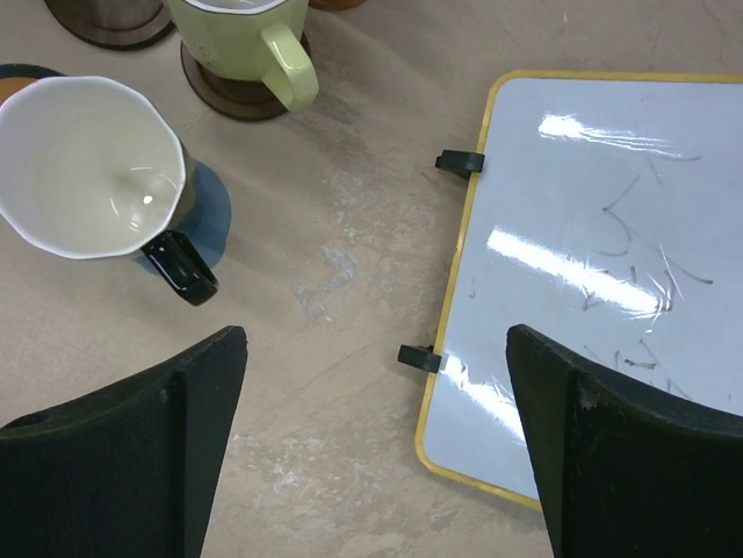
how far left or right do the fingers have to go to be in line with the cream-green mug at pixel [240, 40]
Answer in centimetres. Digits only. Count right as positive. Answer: -7.1
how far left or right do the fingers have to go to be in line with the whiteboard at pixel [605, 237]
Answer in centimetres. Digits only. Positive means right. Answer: 15.2
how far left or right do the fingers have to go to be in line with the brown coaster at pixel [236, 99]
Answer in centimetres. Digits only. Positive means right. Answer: -10.0
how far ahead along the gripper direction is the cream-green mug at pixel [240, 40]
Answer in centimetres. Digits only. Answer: 16.6
